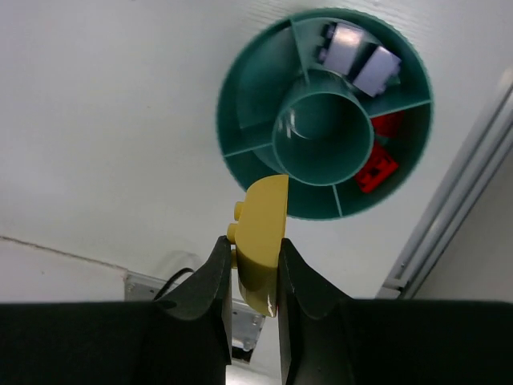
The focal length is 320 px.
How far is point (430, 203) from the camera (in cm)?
34.9
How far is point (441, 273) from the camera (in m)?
0.400
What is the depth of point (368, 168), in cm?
24.4
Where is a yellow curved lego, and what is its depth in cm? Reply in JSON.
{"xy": [259, 232], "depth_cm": 13.1}
